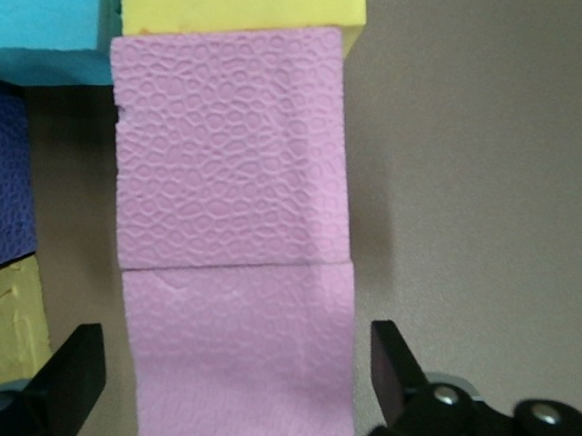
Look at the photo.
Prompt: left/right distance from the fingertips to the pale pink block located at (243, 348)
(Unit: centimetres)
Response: right: 0.4

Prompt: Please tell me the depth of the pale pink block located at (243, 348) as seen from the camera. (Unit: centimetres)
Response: 11.9

